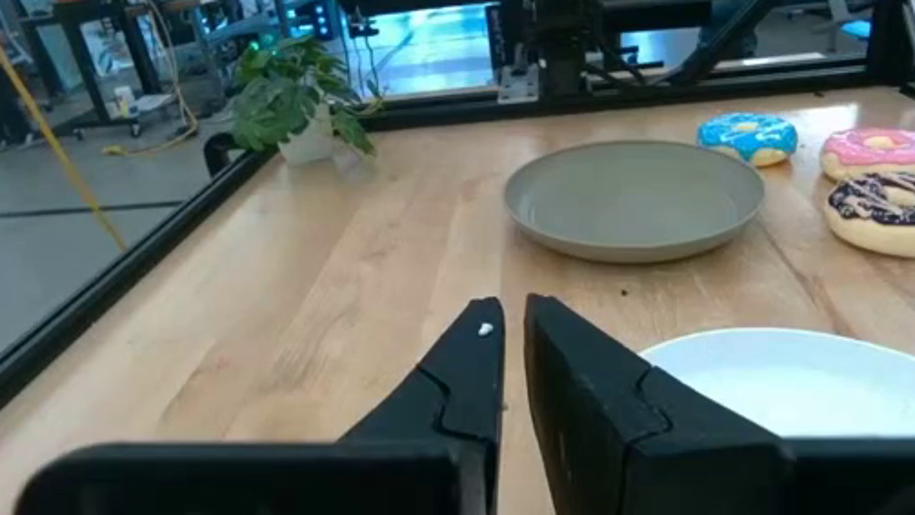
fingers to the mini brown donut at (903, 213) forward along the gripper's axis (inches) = 10
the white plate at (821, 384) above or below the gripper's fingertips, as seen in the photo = below
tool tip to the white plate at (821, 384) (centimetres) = 24
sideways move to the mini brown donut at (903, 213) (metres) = right by 0.27
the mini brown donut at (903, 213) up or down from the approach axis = down
